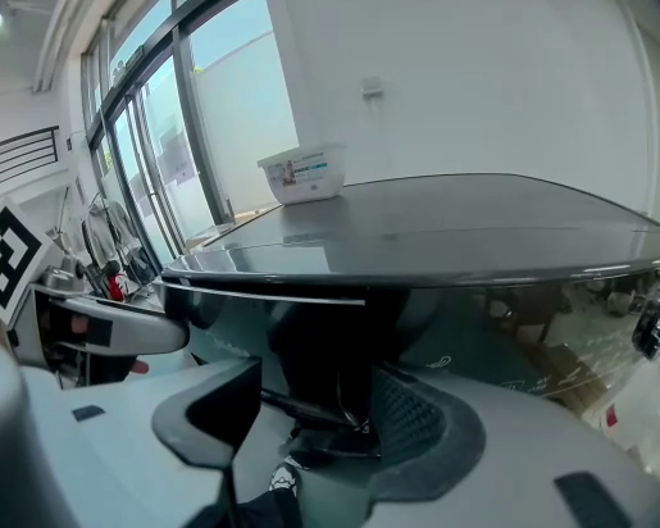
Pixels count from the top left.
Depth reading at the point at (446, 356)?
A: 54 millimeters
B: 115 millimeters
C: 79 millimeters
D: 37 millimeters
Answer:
C: 79 millimeters
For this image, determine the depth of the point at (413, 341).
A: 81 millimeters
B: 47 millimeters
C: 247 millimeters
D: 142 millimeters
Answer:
A: 81 millimeters
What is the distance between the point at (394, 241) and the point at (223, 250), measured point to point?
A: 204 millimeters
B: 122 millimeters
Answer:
B: 122 millimeters
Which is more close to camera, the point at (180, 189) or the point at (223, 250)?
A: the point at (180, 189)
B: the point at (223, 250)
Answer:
B: the point at (223, 250)
